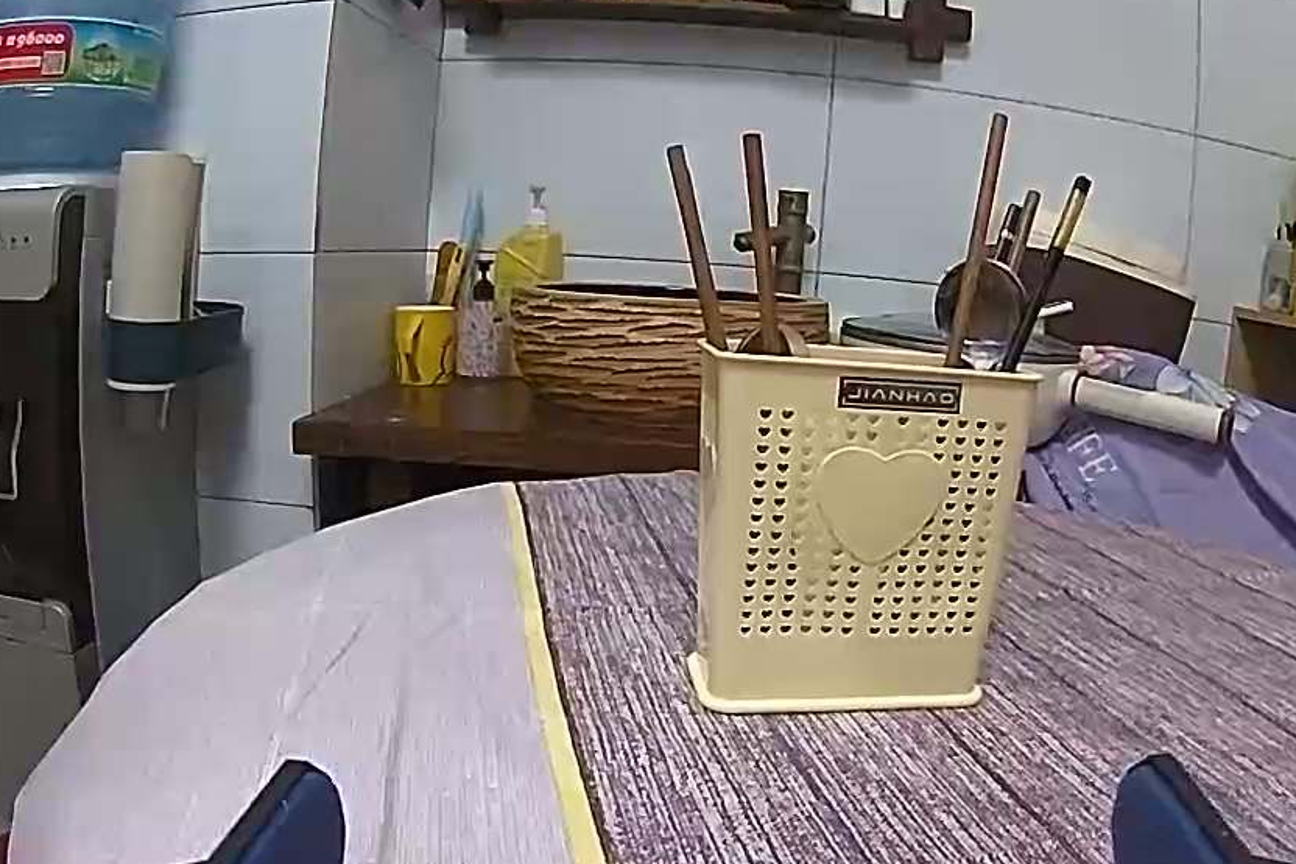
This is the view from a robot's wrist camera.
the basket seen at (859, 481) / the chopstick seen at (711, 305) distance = 11 cm
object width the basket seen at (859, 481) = 14 cm
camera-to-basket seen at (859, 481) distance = 39 cm
